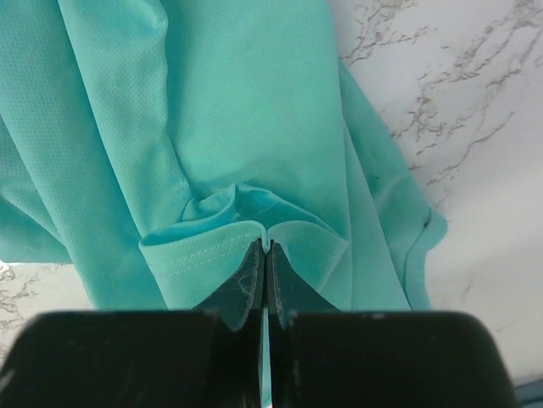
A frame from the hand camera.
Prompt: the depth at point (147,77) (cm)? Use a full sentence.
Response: In camera coordinates, point (147,77) has a depth of 15.3 centimeters.

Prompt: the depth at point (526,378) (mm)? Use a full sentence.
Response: Point (526,378) sits 271 millimeters from the camera.

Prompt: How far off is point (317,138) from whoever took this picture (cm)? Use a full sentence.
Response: In this image, the depth of point (317,138) is roughly 17.1 centimeters.

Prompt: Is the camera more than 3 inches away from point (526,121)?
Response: yes

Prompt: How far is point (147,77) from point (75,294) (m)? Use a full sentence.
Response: Point (75,294) lies at a distance from point (147,77) of about 0.172 meters.

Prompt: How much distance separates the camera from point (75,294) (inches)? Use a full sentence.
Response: The camera is separated from point (75,294) by 9.4 inches.

